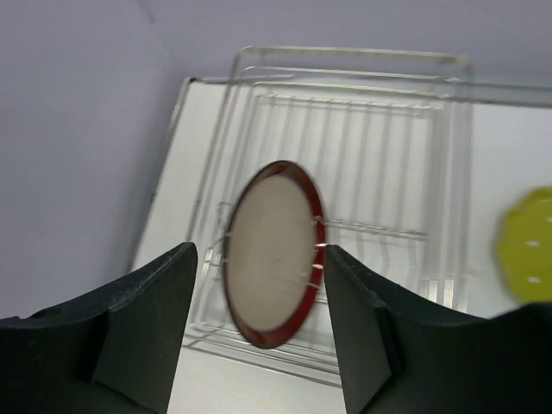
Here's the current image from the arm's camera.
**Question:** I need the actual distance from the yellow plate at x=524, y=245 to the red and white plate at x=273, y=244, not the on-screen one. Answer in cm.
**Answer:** Approximately 32.6 centimetres.

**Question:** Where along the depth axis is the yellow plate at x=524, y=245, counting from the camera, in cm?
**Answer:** Approximately 42.8 centimetres.

